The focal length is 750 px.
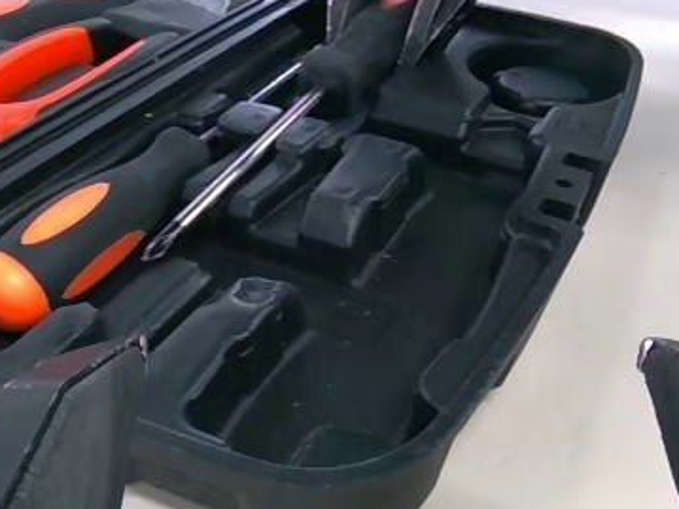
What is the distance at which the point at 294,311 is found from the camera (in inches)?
6.99

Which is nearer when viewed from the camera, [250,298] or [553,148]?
[250,298]

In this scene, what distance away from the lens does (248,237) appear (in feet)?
0.681

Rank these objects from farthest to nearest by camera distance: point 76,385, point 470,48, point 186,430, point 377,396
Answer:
point 470,48
point 377,396
point 186,430
point 76,385

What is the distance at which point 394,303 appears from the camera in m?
0.194

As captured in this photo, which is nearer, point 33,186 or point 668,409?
point 668,409

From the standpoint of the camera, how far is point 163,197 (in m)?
0.209

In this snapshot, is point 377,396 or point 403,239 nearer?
point 377,396

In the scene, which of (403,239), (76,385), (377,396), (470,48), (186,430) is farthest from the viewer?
(470,48)

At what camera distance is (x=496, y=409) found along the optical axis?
0.554 feet

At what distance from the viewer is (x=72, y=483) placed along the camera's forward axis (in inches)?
2.90

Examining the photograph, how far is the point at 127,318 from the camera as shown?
6.88 inches

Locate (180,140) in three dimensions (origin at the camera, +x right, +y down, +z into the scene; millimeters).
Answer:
(-47, -33, 223)

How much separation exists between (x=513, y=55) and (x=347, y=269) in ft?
0.423

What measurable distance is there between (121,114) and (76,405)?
16.4 centimetres

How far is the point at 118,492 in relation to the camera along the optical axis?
0.090m

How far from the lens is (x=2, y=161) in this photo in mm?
206

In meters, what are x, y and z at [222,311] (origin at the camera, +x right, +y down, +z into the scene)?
(-0.026, 0.013, 0.165)

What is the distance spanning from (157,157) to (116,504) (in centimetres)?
14.1

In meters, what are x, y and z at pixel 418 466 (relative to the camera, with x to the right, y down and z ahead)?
(0.014, 0.037, 0.128)

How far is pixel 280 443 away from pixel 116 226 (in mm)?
76

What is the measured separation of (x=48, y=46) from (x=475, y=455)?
205 mm
